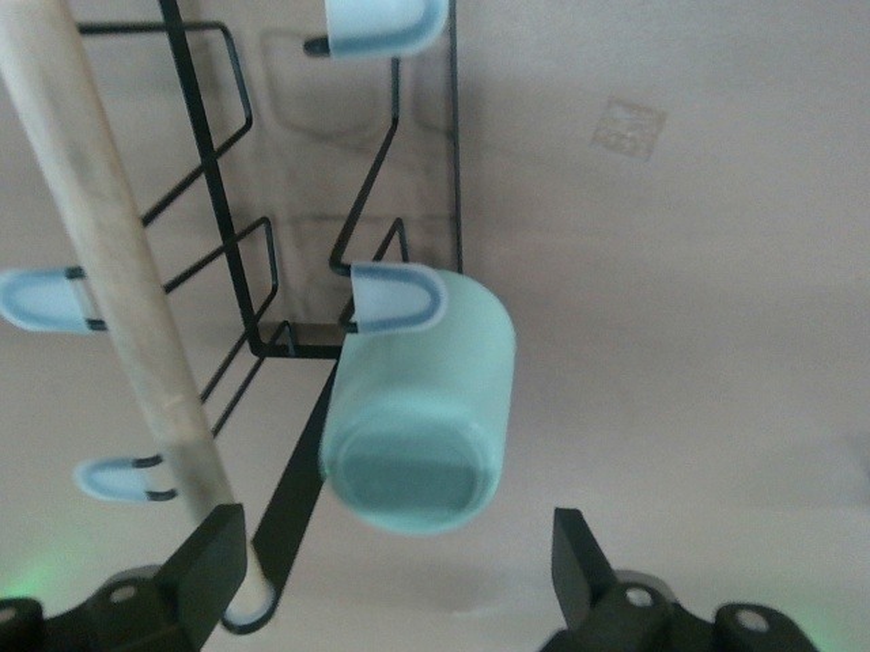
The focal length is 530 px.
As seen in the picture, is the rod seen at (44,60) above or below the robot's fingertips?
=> The rod seen at (44,60) appears above the robot's fingertips in the picture.
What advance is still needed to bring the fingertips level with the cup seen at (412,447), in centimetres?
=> Something like 0.9 cm.
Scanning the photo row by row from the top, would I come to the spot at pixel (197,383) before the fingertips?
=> Yes.
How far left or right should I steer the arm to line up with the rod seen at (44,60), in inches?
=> Roughly 2.3 in left for the rod seen at (44,60).
